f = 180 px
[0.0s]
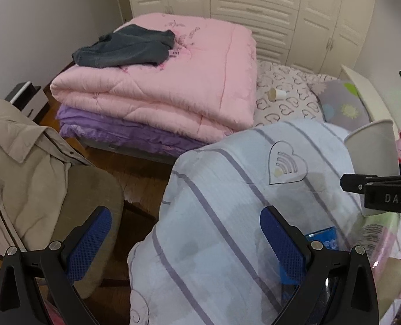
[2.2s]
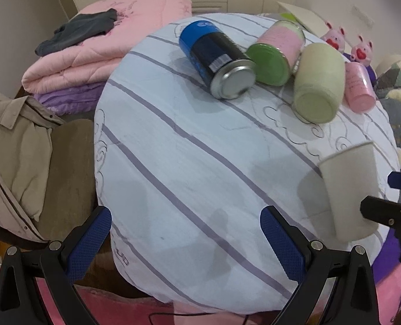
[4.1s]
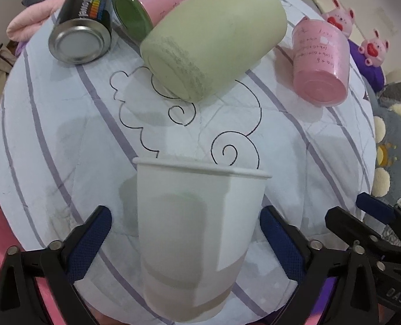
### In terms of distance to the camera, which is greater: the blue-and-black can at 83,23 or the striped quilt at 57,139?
the striped quilt

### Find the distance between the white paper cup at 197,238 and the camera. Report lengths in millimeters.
around 71 millimeters

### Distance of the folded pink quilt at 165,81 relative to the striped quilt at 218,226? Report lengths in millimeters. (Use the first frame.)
around 536 millimeters

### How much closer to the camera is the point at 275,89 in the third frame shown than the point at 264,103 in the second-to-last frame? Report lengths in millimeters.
66 millimeters

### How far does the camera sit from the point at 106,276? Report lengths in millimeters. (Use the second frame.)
around 566 millimeters

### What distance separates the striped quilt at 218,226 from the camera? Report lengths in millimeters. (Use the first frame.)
around 182 millimeters

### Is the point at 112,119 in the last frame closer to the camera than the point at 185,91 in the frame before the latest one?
yes

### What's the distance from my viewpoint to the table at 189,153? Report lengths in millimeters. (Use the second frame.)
around 182 millimeters

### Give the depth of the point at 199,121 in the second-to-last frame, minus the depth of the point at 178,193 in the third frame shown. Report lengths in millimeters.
130 millimeters

